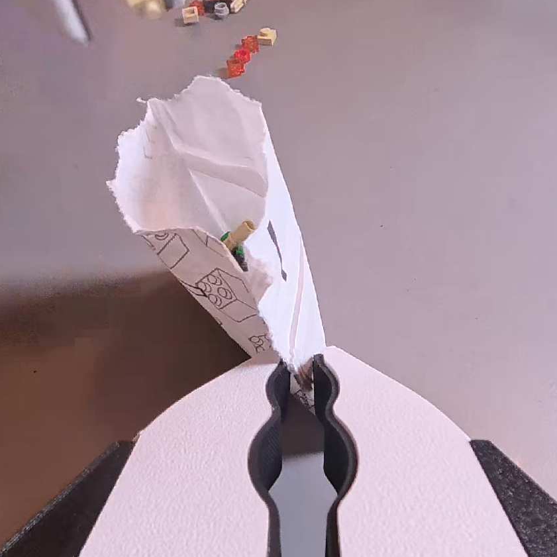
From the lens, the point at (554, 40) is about eleven inches away.
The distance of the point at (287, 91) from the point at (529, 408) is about seven inches.
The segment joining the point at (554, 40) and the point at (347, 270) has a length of seven inches.
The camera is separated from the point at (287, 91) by eleven inches.
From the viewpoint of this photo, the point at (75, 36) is six inches away.
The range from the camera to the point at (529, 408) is seven inches.
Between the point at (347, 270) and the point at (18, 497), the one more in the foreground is the point at (18, 497).
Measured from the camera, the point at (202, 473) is three inches away.
